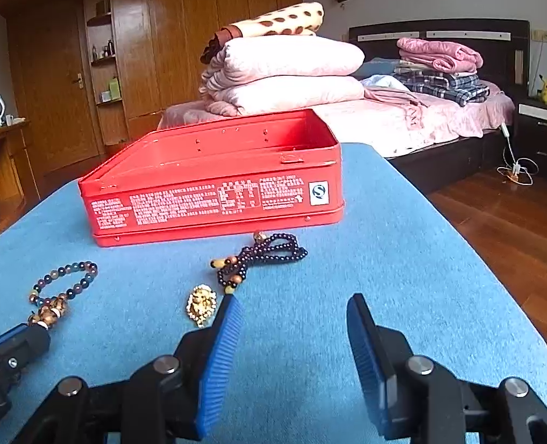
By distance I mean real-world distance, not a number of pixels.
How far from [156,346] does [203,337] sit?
0.10 metres

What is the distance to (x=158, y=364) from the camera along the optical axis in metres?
0.08

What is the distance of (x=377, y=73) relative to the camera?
2.37 metres

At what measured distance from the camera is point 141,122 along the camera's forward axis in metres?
3.23

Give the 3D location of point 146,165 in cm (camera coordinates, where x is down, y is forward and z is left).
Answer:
(-7.9, 43.7, 17.9)

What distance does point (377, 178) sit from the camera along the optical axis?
375 mm

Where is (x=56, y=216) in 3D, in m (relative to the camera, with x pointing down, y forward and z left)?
(-0.008, 0.400, 0.311)

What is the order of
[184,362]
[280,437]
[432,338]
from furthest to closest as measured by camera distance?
[432,338] > [280,437] > [184,362]

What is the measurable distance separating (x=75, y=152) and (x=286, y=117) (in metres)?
3.85

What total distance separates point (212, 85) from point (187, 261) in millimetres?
1289

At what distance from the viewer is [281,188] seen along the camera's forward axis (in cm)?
27.2

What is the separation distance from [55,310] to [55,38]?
412.8cm

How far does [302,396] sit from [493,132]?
2.07 meters

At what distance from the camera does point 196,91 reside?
3382mm

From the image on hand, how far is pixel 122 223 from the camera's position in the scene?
0.29m

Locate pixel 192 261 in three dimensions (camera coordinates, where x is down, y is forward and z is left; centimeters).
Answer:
(3.1, 25.6, 6.4)

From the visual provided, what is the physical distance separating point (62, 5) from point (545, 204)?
4735 millimetres

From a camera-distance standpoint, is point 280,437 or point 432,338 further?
point 432,338

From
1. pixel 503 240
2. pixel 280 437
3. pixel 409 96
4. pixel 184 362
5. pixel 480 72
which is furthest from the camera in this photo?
pixel 480 72

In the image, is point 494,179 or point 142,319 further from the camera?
point 494,179

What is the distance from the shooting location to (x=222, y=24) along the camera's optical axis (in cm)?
320.9

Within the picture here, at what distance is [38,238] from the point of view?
341mm

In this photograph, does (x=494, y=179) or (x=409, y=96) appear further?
(x=494, y=179)
